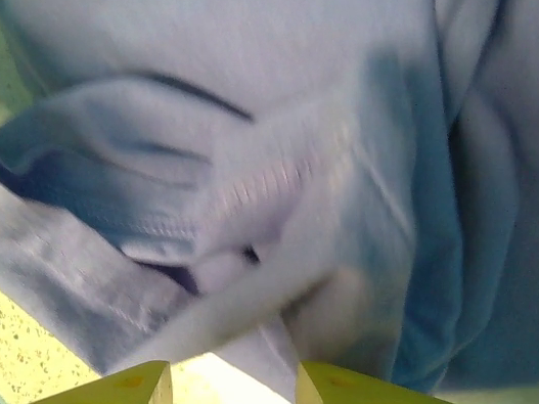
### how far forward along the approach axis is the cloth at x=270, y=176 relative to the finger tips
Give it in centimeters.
3.4 centimetres.

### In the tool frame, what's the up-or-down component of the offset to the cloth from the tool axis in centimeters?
Up: 3.8 centimetres.

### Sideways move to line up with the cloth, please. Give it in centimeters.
Right: 1.0 centimetres.

